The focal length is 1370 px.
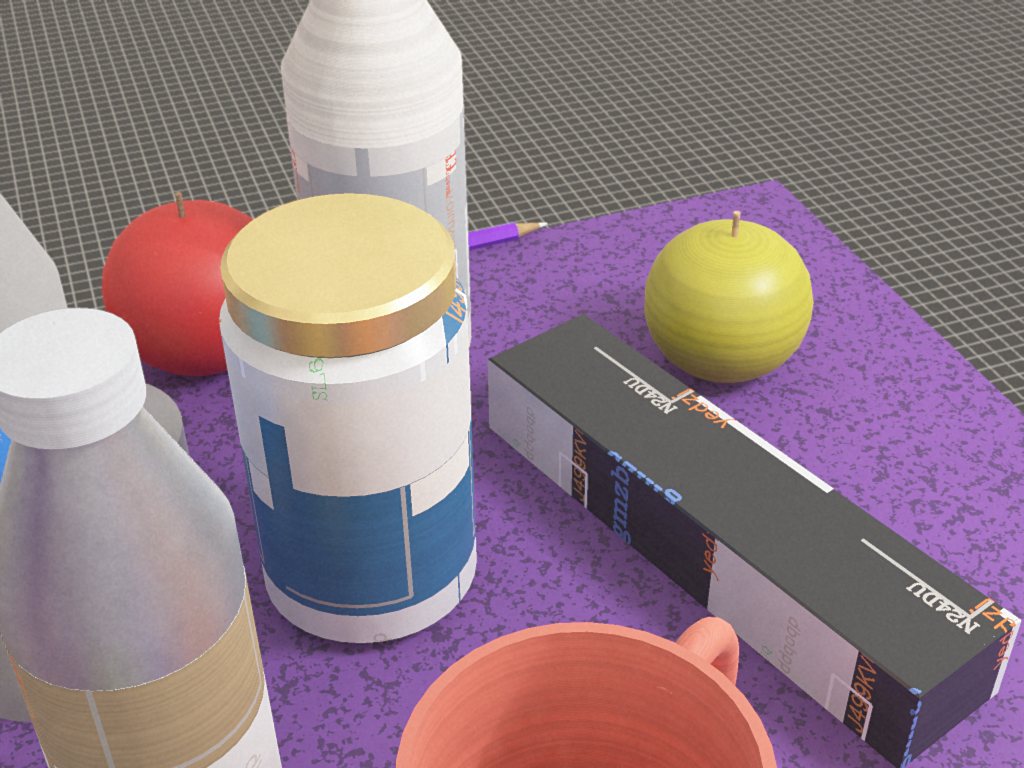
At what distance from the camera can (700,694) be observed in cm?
32.2

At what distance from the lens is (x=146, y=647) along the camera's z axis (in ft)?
0.96

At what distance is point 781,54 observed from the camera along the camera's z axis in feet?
7.68

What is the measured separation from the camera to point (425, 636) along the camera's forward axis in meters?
0.45

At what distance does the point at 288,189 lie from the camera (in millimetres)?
2001

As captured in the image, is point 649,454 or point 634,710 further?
point 649,454

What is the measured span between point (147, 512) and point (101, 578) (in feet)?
0.05

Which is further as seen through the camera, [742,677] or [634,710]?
[742,677]

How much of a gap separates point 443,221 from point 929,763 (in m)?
0.25

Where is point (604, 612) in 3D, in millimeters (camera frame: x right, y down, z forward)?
(31, 76, 454)

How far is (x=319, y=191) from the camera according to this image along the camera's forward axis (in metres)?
0.50

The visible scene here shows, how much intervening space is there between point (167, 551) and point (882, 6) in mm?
2438

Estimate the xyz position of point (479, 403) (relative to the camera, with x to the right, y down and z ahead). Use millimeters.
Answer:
(-13, 8, 541)

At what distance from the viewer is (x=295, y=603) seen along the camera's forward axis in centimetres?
43.5

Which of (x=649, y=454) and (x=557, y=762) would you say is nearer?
(x=557, y=762)

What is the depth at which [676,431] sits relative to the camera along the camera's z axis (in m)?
0.47

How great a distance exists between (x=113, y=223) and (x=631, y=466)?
1.61 meters
